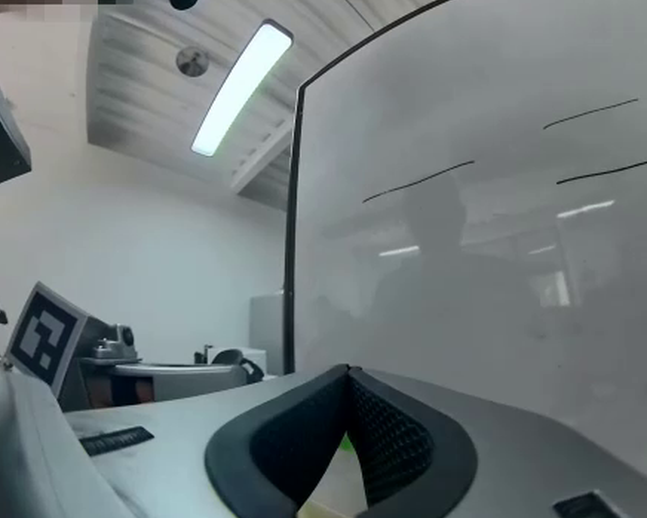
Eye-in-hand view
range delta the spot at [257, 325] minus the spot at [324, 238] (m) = 2.17
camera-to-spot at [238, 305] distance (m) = 2.53
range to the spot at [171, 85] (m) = 1.41
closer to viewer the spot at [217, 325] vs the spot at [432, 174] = spot at [432, 174]
